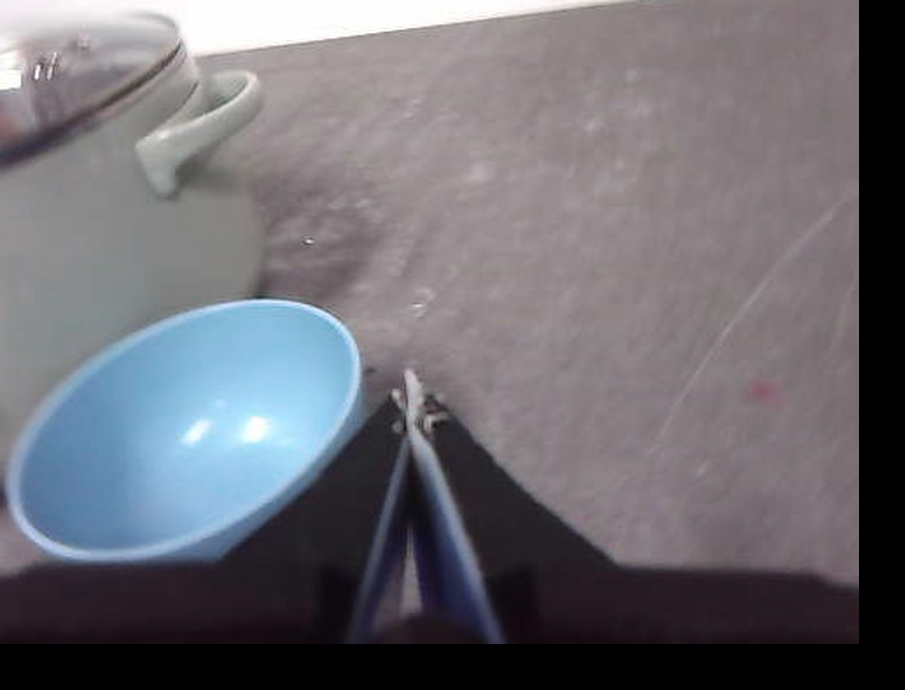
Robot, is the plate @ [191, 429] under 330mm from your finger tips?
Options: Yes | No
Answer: Yes
